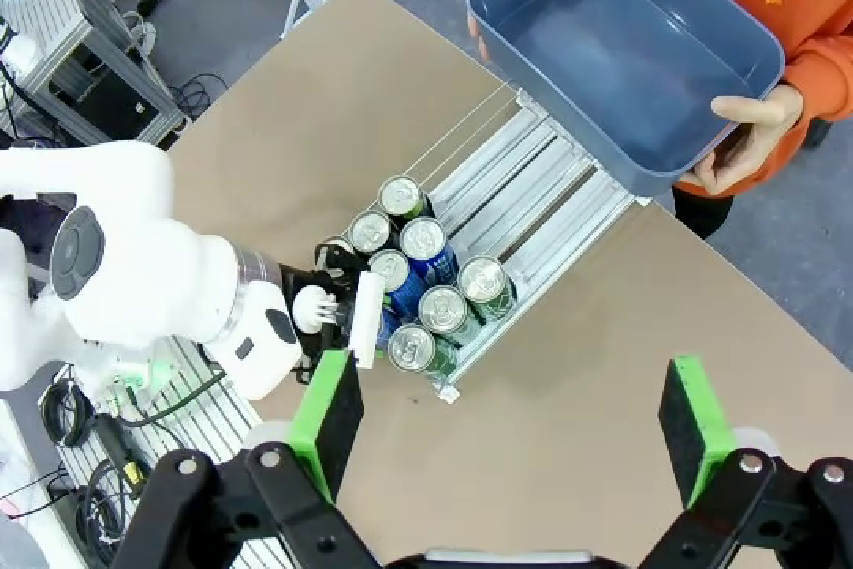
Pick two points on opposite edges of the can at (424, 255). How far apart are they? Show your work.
Real size ≈ 4.3 cm
Edge pixels: (411, 262), (447, 244)
Size in pixels = sqrt((447 - 411)^2 + (262 - 244)^2) = 40 px
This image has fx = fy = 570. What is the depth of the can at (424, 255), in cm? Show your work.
Depth = focal length * real size / size in pixels = 570 * 4.3 / 40 = 61.3 cm
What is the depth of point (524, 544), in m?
0.617
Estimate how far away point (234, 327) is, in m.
0.396
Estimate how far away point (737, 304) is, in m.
0.688
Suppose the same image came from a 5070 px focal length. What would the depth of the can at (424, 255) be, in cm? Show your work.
Depth = focal length * real size / size in pixels = 5070 * 4.3 / 40 = 545.0 cm
